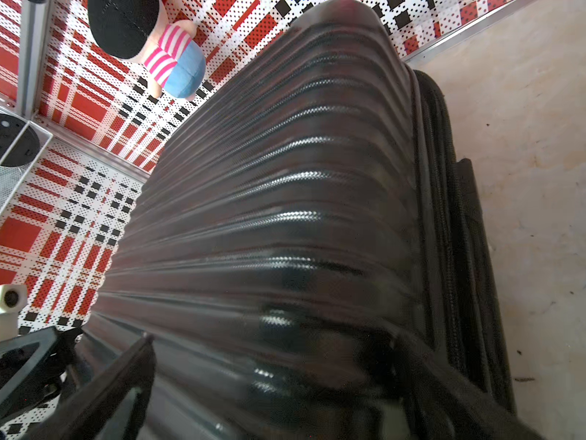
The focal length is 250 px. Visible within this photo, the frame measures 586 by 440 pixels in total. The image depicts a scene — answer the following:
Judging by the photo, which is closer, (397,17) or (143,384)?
(143,384)

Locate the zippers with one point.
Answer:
(445, 231)

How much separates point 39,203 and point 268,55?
78.3 centimetres

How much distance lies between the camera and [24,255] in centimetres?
57.5

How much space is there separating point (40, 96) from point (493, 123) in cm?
93.8

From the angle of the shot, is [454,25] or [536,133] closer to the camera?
[536,133]

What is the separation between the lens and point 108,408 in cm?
6.7

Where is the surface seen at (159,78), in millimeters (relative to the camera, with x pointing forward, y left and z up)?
(391, 224, 221)

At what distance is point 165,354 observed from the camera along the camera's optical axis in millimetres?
143

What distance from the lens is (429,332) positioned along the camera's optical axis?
0.121m

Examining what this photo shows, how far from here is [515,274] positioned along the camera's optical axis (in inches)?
9.33

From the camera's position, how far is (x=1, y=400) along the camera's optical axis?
0.206 metres

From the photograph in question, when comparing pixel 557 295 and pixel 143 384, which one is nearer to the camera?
pixel 143 384

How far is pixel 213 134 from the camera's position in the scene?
0.258 metres

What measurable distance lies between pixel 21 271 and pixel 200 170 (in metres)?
0.706

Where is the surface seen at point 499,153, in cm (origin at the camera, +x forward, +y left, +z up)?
(28.4, -21.8, 6.6)

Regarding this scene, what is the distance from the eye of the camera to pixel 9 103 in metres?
0.581

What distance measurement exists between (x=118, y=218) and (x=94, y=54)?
0.461 meters
